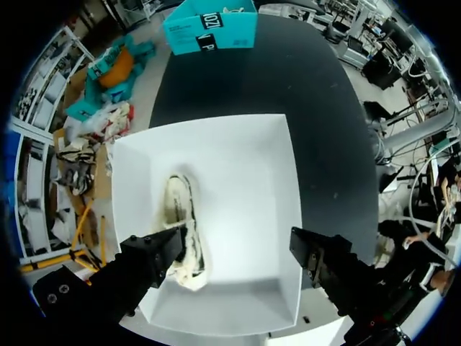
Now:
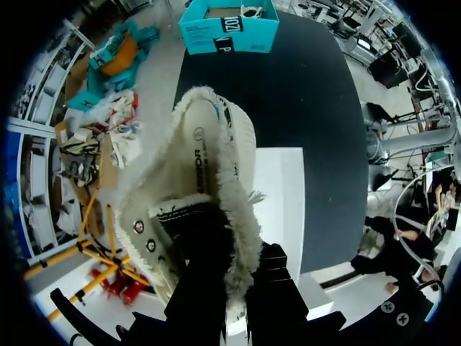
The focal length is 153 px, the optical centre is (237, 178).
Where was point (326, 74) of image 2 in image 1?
[315, 64]
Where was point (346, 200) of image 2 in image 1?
[353, 196]
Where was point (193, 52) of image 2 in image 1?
[178, 53]
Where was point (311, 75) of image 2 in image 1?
[298, 65]
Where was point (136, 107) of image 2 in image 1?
[131, 118]
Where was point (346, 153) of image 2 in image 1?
[347, 142]
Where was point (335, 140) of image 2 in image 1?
[332, 128]
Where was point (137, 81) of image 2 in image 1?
[133, 93]
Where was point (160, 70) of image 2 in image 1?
[156, 83]
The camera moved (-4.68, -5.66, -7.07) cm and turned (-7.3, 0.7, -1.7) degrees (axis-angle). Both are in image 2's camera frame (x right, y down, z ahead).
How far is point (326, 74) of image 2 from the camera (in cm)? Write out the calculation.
Same point in image 1: (315, 64)
Lens distortion: too large to triangulate
Depth by eye ≈ 40.1 cm
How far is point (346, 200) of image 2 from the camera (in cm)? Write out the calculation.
Same point in image 1: (353, 196)
Lens distortion: too large to triangulate
Depth by eye ≈ 41.7 cm
